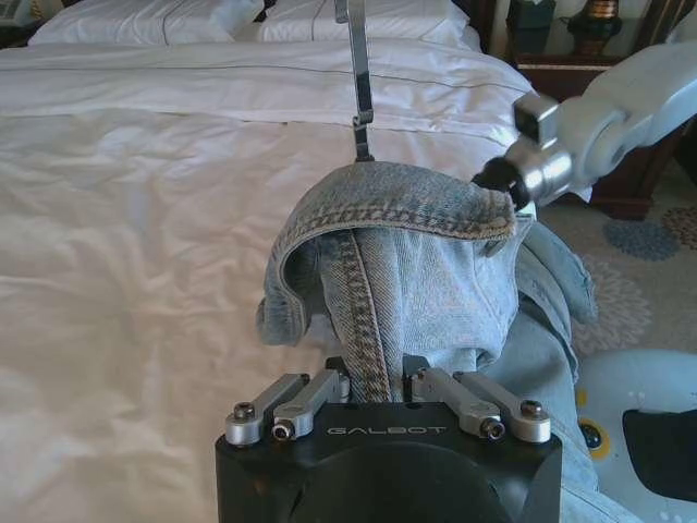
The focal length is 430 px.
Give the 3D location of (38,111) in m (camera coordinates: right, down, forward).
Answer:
(-0.826, -0.415, 1.131)

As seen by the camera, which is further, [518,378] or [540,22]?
[540,22]

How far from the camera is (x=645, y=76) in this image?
49.2cm

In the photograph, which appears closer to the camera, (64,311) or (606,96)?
(606,96)

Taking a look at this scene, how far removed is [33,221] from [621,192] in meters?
1.82

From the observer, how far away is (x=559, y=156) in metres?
0.47

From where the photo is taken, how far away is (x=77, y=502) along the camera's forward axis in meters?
0.42

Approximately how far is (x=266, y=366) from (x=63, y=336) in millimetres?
280

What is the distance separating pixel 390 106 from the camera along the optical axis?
1.01m

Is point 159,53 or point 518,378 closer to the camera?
point 518,378

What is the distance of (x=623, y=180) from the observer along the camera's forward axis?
159.2 centimetres

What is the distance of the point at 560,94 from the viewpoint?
4.616 feet

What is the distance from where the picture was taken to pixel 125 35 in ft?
5.21

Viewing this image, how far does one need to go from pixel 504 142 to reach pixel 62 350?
89.0cm

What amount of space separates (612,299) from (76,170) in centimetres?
153.8

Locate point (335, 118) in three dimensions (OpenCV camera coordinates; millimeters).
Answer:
(-32, -348, 998)

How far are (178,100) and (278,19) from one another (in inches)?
25.64

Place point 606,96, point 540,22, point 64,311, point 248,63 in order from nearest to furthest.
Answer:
1. point 606,96
2. point 64,311
3. point 248,63
4. point 540,22

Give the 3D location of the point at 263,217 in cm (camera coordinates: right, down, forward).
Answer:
(-15.2, -8.8, 75.3)

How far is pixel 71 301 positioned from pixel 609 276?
1.54 m

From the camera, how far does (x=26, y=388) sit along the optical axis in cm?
50.2

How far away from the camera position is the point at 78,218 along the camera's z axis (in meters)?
0.74

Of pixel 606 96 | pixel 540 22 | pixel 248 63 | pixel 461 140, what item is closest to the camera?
pixel 606 96
